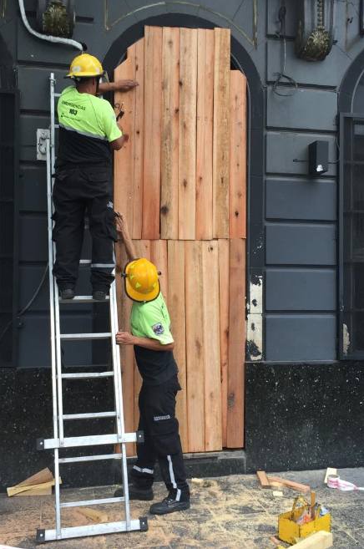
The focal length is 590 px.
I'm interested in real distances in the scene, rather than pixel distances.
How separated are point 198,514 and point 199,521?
5.4 inches

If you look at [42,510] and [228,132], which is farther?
[228,132]

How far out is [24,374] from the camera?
16.8 feet

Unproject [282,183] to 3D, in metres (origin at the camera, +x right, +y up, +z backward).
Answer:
(0.98, 0.89, -5.74)

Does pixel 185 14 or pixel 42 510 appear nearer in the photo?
pixel 42 510

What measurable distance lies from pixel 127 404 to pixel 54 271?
1507mm

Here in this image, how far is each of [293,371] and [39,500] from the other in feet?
8.45

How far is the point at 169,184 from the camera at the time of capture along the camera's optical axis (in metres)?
5.51

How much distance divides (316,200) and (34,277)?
281 centimetres

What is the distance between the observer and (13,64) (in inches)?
204

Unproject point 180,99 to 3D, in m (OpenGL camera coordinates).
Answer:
(-0.01, 1.65, -5.53)

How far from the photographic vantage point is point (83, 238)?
5.16m

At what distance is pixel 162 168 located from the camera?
5499 millimetres

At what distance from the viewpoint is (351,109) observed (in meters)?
5.91

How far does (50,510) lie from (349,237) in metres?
3.73

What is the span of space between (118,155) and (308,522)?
3.43m

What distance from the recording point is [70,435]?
5220 millimetres

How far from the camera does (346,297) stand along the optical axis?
5871mm

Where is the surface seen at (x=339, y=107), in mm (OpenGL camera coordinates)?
(1570, 1666, -5874)

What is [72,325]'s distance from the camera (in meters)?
5.25
